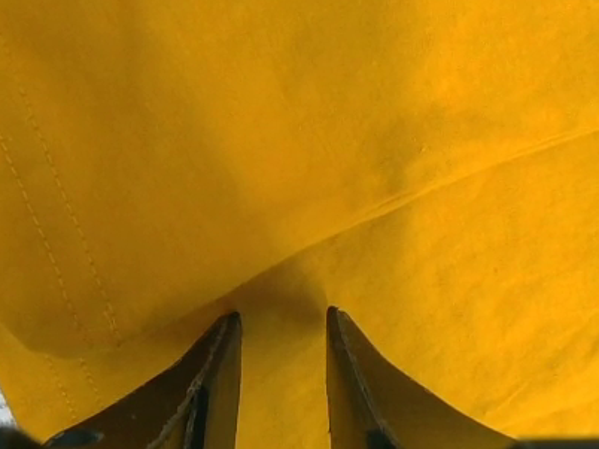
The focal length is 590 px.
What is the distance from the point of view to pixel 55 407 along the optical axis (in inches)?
5.94

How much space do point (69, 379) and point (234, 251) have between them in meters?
0.056

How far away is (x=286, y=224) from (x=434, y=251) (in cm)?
4.2

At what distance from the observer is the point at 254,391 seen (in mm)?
162

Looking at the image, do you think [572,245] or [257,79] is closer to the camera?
[257,79]

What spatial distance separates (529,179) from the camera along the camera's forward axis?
0.522 ft

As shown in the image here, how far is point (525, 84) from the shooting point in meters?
0.149

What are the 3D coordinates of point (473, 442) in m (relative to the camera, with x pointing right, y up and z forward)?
(0.022, -0.027, 0.072)

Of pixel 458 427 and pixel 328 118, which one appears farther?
pixel 328 118

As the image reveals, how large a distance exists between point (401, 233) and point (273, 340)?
4.5 cm

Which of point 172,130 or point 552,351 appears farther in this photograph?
point 552,351

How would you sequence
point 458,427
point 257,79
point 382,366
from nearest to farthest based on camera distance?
point 458,427
point 382,366
point 257,79

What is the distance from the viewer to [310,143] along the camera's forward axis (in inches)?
5.65

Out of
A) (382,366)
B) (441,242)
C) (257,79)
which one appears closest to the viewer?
(382,366)

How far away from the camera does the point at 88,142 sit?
0.135 metres

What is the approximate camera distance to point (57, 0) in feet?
0.407

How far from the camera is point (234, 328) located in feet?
0.429

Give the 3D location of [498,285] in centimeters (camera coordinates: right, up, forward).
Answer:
(5.6, -1.7, 16.4)

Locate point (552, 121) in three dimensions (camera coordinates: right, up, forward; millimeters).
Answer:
(65, 26, 153)

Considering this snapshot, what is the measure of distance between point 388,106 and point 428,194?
2.6 centimetres

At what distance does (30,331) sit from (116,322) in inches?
0.83

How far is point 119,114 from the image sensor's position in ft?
0.440
